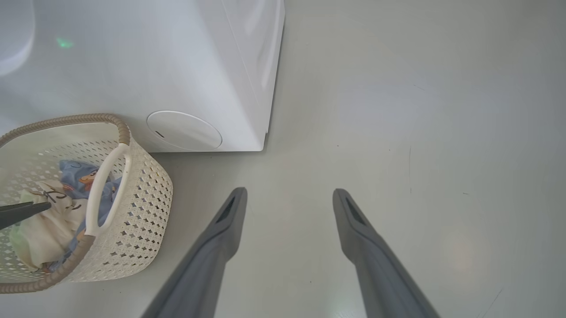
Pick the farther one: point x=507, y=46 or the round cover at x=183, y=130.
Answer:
Point x=507, y=46 is more distant.
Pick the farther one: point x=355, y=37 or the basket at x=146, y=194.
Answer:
Point x=355, y=37 is more distant.
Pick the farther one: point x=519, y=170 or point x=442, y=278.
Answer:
Point x=519, y=170 is more distant.
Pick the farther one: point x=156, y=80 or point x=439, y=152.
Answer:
Point x=439, y=152 is more distant.
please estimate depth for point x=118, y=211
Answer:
I'd say 9.5 inches.
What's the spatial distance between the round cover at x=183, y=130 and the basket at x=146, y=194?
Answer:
It's about 3.8 inches.
